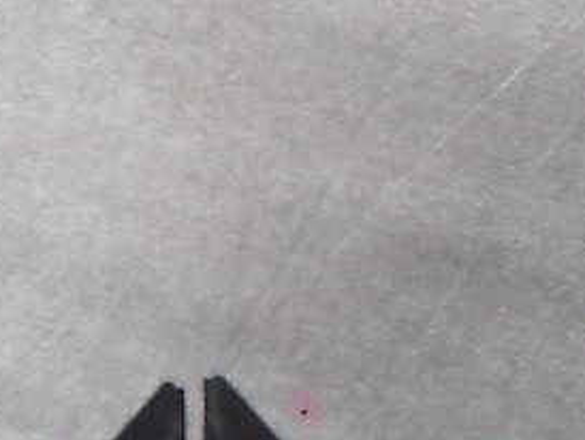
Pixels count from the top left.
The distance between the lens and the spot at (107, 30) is 33 cm.
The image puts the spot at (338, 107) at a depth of 32 cm.
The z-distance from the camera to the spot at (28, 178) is 31 cm.
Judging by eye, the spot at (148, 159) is 31 cm from the camera.
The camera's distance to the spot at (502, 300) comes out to 30 cm.
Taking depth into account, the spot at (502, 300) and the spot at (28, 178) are 15 cm apart.
